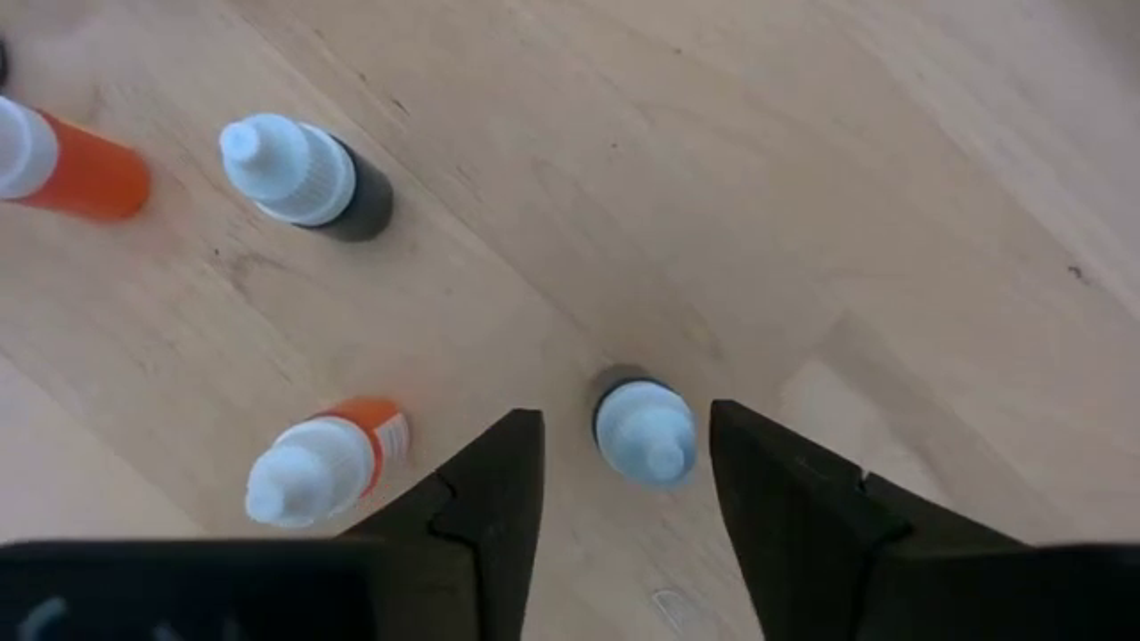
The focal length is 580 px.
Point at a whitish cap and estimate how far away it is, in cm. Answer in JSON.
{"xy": [643, 433], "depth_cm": 9.1}
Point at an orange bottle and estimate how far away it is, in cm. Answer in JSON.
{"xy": [321, 467], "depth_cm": 9.3}
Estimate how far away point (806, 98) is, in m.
0.132
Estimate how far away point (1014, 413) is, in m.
0.130
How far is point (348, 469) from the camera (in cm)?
9.9
